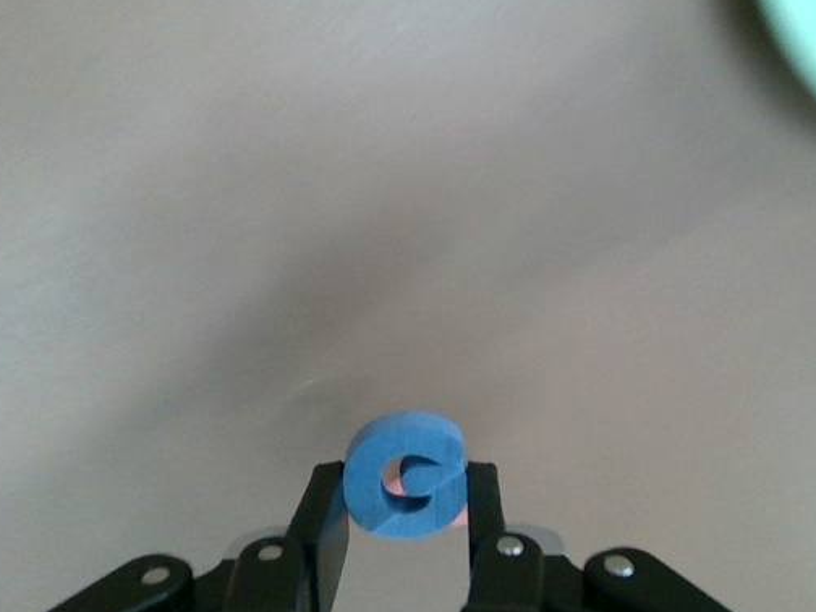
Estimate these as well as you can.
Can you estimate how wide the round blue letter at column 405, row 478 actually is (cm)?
2.9 centimeters
